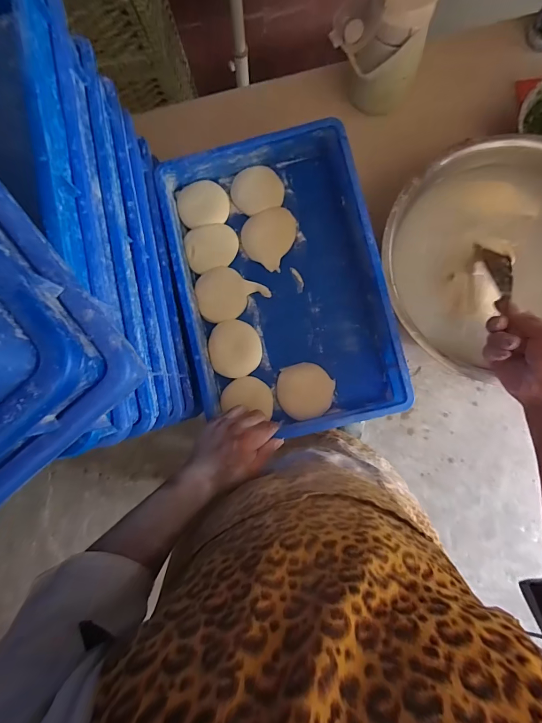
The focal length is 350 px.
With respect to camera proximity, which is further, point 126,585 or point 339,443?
point 339,443

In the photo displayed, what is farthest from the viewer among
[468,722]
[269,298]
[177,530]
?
[269,298]

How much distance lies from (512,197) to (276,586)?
646 millimetres

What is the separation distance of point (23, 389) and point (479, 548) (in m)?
1.608

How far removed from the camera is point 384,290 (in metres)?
0.524

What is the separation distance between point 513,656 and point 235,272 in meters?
0.547

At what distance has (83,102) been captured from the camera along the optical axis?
1.303 ft

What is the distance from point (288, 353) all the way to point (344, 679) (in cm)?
43.6

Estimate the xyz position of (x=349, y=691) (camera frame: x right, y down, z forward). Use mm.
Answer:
(43, 181, 193)

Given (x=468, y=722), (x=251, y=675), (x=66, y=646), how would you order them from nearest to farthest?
(x=468, y=722)
(x=251, y=675)
(x=66, y=646)

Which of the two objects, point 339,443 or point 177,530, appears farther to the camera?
point 339,443

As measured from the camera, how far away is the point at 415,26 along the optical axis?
51.4 cm

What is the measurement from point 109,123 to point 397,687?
0.605 meters

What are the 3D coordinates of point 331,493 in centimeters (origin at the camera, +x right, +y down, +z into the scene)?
(6.5, 13.9, 37.1)

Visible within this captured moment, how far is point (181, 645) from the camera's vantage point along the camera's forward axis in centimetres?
22.3

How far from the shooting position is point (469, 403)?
138.4 cm

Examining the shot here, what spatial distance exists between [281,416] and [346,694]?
396mm

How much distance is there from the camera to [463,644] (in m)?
0.214

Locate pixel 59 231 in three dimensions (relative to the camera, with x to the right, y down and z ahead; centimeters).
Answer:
(-16.7, -10.3, 27.7)

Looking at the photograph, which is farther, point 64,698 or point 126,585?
point 126,585

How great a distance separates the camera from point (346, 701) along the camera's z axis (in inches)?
7.46

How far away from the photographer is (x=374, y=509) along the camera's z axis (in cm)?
36.0

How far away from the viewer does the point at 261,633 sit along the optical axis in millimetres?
221
